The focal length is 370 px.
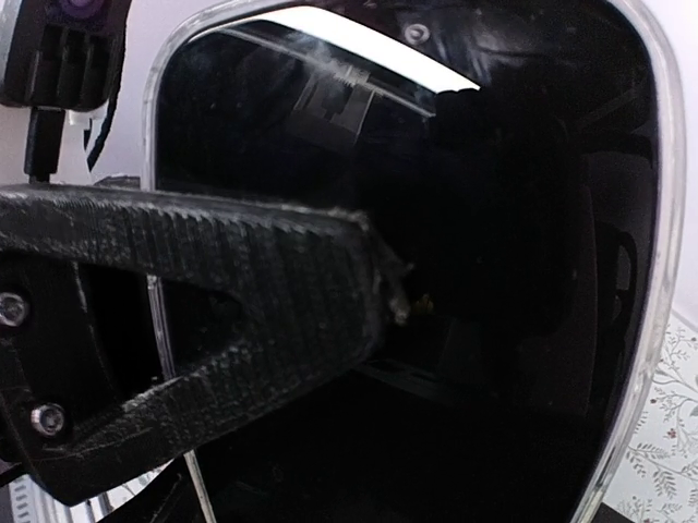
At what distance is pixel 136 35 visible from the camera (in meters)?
0.439

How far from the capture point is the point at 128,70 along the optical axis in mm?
465

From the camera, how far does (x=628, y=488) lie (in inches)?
9.60
